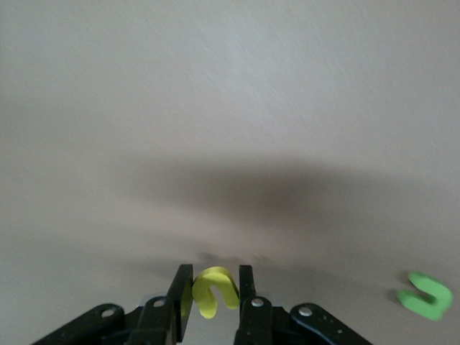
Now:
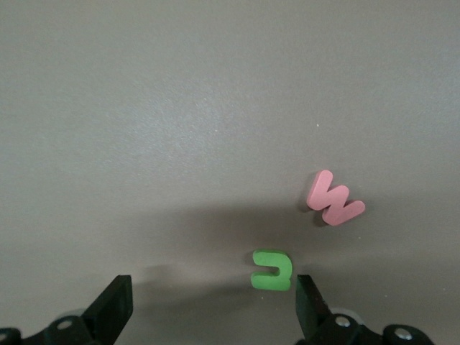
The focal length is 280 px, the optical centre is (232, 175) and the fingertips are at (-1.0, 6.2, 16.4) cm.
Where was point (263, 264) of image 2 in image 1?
[422, 289]
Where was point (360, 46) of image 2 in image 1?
out of view
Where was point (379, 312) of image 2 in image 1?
out of view
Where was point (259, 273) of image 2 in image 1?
[412, 294]
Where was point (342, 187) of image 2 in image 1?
out of view
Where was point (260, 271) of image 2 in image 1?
[409, 290]
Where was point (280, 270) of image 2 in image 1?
[437, 301]
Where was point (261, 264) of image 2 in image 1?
[421, 289]
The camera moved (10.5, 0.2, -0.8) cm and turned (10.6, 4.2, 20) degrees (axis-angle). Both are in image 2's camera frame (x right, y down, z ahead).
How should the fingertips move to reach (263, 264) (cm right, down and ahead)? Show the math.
Same point in image 1: (422, 289)
Lens distortion: small
Corrected for the turn = (422, 289) rotated by (-10.6, -4.2, -20) degrees = (442, 273)
Disparity in x = 442 − 263 = 179 px
Pixels from centre = 442 − 232 = 210 px
Depth = (focal length × move right − pixels from centre × move ahead) / disparity = (280 × 10.5 − 210 × (-0.8)) / 179 = (2940 − (-168)) / 179 = 3108 / 179 = 17.4 cm
Right of the camera = (x − centre x) × depth / focal length = (263 − 232) × 17.4 / 280 = 1.9 cm
Down from the camera = (y − centre y) × depth / focal length = (264 − 175) × 17.4 / 280 = 5.5 cm
From the fingertips = (right, down, depth) − fingertips = (1.9, 5.5, 17.4) − (-1.0, 6.2, 16.4) = (2.9, -0.7, 1.0) cm
Would the fingertips close on that exact spot? maybe
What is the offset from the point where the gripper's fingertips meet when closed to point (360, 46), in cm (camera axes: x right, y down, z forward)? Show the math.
Same point in image 1: out of view, so can't triangulate
Estimated depth ≈ 17.7 cm
Right of the camera ≈ 8.2 cm
Down from the camera ≈ -8.3 cm
From the fingertips = (right, down, depth) − fingertips = (8.2, -8.3, 17.7) − (-1.0, 6.2, 16.4) = (9.2, -14.5, 1.3) cm
Would the fingertips close on that exact spot? no
